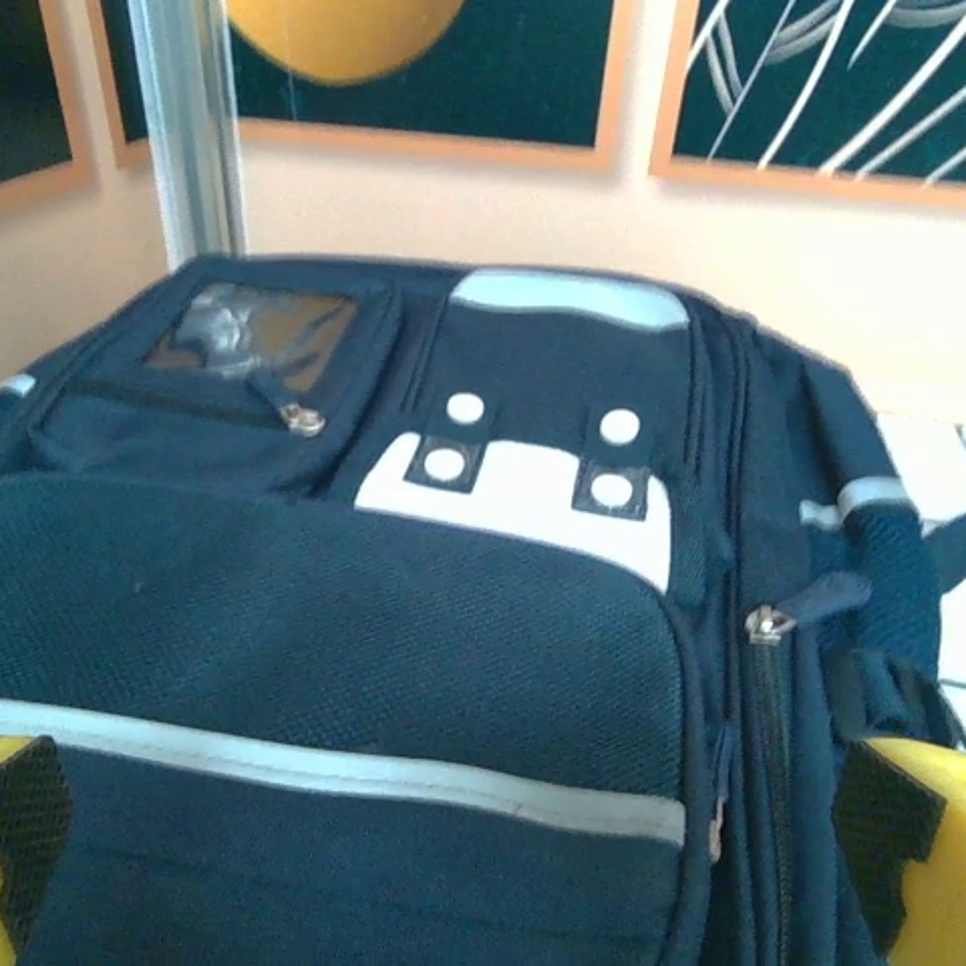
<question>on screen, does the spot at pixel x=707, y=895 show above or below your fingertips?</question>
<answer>below</answer>
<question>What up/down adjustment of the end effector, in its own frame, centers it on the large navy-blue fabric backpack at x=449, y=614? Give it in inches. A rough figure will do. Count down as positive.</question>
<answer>2</answer>
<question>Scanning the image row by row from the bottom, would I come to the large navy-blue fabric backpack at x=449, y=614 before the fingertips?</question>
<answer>no</answer>
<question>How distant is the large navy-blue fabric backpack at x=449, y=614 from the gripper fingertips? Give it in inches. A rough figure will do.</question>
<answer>5</answer>
